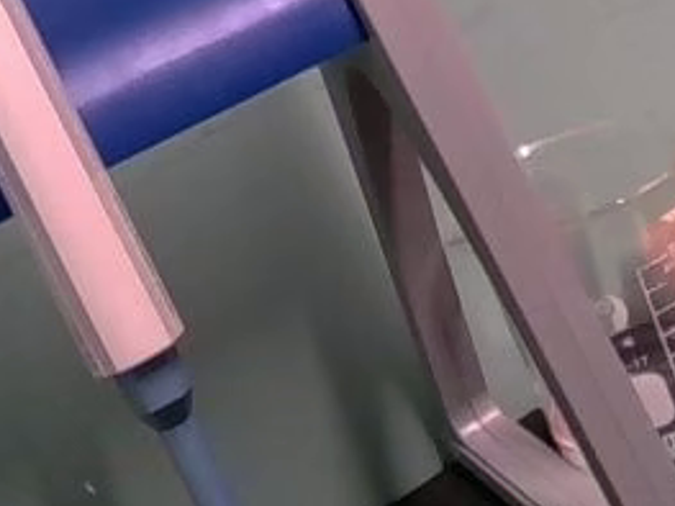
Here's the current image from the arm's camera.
**Question:** Could you estimate how far the spot at pixel (103, 268) is from the camera?
a) 25 cm
b) 43 cm
**Answer:** a

**Question:** How far is the spot at pixel (147, 363) from me, looking through this camera?
a) 9 cm
b) 18 cm
c) 26 cm
d) 13 cm
**Answer:** c

**Question:** Is the spot at pixel (442, 147) or the spot at pixel (16, 371) the nearer one?
a) the spot at pixel (16, 371)
b) the spot at pixel (442, 147)
**Answer:** b

**Question:** What depth does the camera see the spot at pixel (519, 422) at?
a) 34 cm
b) 49 cm
**Answer:** b

**Question:** Please give distance of the spot at pixel (442, 147) from the spot at pixel (355, 445).
a) 14 cm
b) 23 cm
**Answer:** b

**Question:** How far back from the lens is the spot at pixel (355, 445)?
a) 49 cm
b) 86 cm
**Answer:** a

**Question:** How far away from the viewer does the spot at pixel (327, 412) sit?
a) 136 cm
b) 81 cm
c) 48 cm
**Answer:** c

